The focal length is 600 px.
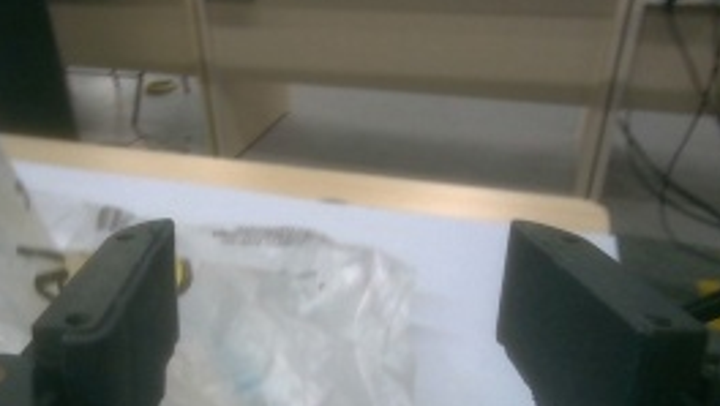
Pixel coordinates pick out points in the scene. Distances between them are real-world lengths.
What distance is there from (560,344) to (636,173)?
2204mm

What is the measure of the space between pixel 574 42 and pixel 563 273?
1659mm

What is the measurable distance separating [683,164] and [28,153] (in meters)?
2.025

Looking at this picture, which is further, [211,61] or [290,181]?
[211,61]

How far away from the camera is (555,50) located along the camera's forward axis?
163.0 centimetres

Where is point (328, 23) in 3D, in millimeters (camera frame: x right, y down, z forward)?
(-97, -524, 1746)

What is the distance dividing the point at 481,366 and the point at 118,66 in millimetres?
1994

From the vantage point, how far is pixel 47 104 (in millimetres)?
1509

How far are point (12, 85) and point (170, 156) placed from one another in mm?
992

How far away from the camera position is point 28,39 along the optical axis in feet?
4.639

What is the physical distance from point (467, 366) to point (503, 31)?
1.413 meters

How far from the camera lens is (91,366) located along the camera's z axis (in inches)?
2.51

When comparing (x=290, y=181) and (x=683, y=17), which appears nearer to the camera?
(x=290, y=181)

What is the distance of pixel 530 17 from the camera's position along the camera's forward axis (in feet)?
5.245

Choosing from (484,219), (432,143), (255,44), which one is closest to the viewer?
(484,219)

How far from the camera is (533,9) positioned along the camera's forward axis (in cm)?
158.6

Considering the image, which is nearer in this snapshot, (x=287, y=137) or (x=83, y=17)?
(x=83, y=17)

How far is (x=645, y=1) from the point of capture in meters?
1.489

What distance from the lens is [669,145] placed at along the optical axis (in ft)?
7.048

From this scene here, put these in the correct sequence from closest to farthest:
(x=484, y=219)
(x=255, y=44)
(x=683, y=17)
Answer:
(x=484, y=219)
(x=683, y=17)
(x=255, y=44)

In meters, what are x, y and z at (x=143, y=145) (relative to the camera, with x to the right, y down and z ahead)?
(-0.874, -0.231, 2.309)

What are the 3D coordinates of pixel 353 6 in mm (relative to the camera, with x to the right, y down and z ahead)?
(-25, -553, 1699)

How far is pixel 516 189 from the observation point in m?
2.002
